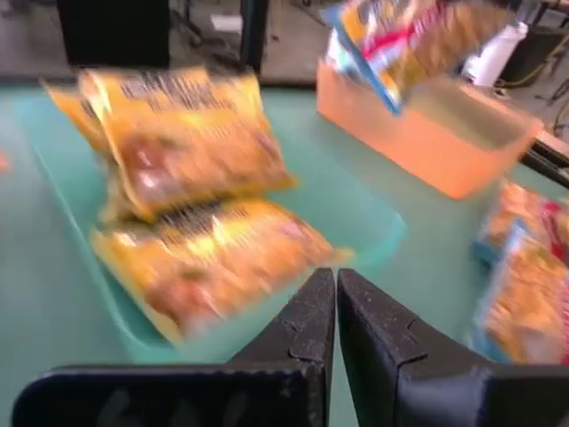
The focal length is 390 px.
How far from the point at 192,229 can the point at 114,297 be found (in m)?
0.065

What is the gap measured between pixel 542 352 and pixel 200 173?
25.3 centimetres

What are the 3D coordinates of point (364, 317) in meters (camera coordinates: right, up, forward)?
(0.016, -0.020, 0.074)

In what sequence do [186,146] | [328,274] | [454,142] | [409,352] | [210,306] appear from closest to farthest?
[409,352] → [328,274] → [210,306] → [186,146] → [454,142]

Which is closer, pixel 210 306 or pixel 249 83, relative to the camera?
pixel 210 306

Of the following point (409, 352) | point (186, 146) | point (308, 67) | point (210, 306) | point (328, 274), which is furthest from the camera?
point (308, 67)

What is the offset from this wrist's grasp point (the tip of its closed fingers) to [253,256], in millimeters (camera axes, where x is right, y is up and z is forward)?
(-35, -8, 143)

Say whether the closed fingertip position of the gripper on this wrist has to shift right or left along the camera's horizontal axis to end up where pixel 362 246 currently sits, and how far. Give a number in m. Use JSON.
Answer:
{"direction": "right", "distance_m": 0.053}

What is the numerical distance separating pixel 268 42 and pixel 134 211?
331.9 cm

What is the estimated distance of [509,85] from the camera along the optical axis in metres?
3.267

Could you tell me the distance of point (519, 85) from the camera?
10.775ft

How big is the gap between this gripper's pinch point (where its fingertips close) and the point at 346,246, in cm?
22.4

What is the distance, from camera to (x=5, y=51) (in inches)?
90.98

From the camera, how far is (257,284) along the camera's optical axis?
0.237 m

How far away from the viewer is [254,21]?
2.099 metres

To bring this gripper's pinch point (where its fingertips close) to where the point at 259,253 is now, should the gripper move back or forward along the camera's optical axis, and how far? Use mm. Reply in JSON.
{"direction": "forward", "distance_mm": 146}

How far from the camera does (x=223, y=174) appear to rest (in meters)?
0.284

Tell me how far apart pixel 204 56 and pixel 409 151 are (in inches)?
99.15

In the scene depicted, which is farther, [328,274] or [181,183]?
[181,183]

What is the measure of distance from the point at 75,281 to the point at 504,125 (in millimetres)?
541

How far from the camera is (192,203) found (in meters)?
0.281

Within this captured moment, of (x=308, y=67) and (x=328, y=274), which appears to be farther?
(x=308, y=67)

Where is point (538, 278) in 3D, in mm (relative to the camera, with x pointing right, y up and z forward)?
(187, -47, 271)

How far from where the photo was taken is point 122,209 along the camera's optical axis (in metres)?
0.285

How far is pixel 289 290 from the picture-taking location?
0.785ft

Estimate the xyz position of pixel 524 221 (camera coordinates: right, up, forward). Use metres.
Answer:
(0.216, -0.007, 0.334)

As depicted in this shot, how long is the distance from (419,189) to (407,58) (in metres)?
0.139
